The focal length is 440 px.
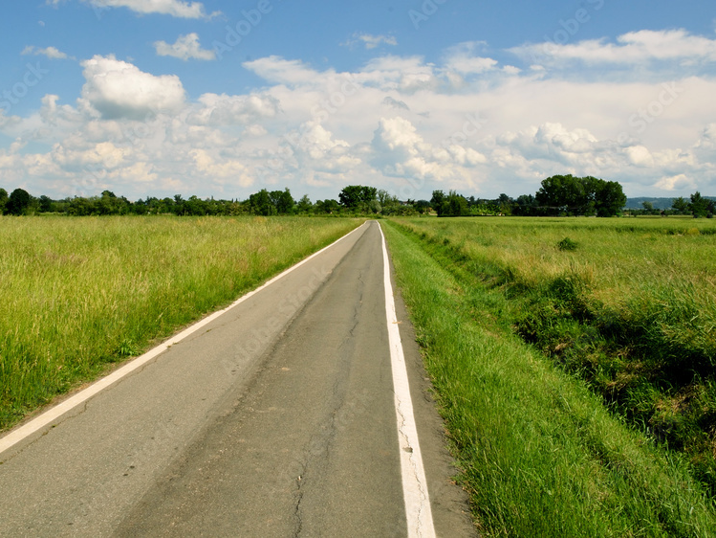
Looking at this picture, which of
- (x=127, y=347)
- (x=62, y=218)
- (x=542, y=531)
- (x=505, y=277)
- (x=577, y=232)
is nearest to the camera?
(x=542, y=531)

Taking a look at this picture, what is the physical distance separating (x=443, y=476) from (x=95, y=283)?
6.86 meters

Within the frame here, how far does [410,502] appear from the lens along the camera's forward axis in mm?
3105

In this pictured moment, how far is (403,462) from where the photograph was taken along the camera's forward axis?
3618 mm

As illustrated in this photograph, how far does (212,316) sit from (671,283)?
26.1 ft

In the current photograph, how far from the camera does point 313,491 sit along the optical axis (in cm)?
318

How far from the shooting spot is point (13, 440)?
12.4 ft

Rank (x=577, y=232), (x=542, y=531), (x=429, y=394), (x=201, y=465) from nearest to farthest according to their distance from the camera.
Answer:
(x=542, y=531) < (x=201, y=465) < (x=429, y=394) < (x=577, y=232)

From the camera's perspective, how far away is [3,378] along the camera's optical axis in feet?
15.0

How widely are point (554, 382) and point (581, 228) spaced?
41.0 metres

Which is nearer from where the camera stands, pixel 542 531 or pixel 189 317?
pixel 542 531

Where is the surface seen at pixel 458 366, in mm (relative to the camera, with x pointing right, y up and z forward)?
(1286, -1242, 5643)

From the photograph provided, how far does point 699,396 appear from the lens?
4584 mm

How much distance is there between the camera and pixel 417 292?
11000 mm

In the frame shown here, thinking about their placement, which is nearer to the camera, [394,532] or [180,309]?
[394,532]

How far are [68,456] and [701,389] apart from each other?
599 cm

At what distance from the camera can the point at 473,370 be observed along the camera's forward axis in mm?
5468

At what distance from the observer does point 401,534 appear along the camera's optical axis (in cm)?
277

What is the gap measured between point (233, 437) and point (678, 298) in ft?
19.9

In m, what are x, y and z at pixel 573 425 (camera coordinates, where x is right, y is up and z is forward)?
(2.13, -1.54, 4.34)

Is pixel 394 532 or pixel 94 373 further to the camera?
pixel 94 373

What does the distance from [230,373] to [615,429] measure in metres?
4.29

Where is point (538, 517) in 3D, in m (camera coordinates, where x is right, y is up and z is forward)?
(1.14, -1.57, 2.78)
